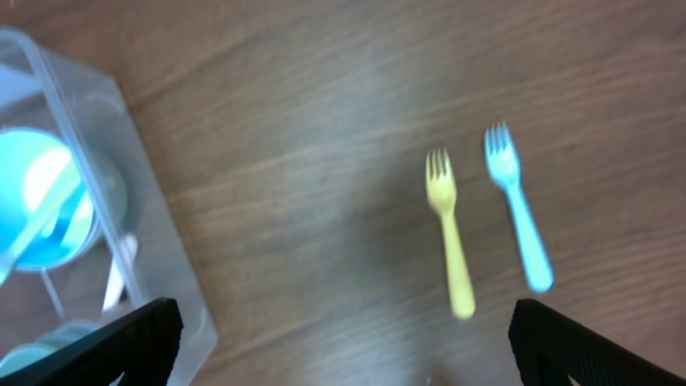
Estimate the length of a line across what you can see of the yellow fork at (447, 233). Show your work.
Physical size ≈ 16.0 cm
Endpoints: (434, 150), (462, 317)
Size in the image = √((462 - 434)² + (317 - 150)²) = 169 px
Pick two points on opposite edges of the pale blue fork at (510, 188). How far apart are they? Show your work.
Physical size ≈ 16.0 cm
Endpoints: (491, 126), (542, 291)
Size in the image = √((542 - 491)² + (291 - 126)²) = 173 px
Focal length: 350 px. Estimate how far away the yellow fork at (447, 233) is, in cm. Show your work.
Depth = focal length · physical size / size in the image = 350 · 16.0 / 169 = 33.1 cm
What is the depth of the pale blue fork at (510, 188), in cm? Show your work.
Depth = focal length · physical size / size in the image = 350 · 16.0 / 173 = 32.4 cm
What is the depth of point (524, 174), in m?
0.319
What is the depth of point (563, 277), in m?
0.325
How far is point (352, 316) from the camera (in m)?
0.348
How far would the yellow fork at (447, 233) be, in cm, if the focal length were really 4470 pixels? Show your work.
Depth = focal length · physical size / size in the image = 4470 · 16.0 / 169 = 423.2 cm
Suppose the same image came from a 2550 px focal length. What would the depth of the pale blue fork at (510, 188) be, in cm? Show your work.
Depth = focal length · physical size / size in the image = 2550 · 16.0 / 173 = 235.8 cm
